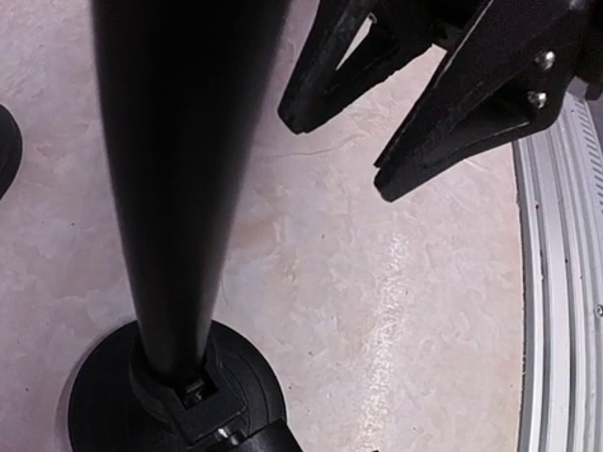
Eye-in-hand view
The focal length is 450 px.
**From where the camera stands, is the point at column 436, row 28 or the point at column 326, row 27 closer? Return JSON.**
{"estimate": "point at column 326, row 27"}

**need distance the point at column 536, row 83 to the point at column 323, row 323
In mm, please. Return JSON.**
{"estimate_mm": 179}

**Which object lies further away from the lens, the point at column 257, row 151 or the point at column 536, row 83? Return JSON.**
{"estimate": "point at column 257, row 151"}

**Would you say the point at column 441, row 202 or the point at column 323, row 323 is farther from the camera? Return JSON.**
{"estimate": "point at column 441, row 202"}

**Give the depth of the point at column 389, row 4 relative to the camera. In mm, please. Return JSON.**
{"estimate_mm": 127}

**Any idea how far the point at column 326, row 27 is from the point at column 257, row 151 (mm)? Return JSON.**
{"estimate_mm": 186}

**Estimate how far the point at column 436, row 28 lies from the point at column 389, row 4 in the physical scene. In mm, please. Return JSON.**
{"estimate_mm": 28}

